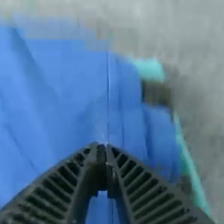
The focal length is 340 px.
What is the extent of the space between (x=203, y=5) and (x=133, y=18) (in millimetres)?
58

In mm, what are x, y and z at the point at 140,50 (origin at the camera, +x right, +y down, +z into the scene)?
(22, -48, 262)

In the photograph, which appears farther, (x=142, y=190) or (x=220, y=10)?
(x=220, y=10)

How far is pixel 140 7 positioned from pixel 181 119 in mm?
100

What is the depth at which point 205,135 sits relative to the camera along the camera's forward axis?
0.238 meters

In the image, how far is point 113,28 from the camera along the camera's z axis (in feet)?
0.885

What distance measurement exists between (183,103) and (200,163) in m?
0.045

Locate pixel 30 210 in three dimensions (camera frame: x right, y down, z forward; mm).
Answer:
(-22, 27, 95)

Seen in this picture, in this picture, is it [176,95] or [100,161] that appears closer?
[100,161]

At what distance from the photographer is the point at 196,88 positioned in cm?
25.0

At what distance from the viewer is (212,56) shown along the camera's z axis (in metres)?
0.257

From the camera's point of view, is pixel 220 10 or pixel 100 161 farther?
pixel 220 10

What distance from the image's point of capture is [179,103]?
0.247 m

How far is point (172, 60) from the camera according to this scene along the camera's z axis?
258mm

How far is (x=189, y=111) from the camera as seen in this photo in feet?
0.800

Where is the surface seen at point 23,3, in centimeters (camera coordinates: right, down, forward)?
(-7.2, -8.9, 28.1)

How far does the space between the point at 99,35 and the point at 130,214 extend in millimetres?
195

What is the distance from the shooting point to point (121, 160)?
124 millimetres

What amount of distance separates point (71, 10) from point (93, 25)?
2.4 centimetres

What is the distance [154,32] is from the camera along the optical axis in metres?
0.267

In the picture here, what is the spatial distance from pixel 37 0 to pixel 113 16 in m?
0.064
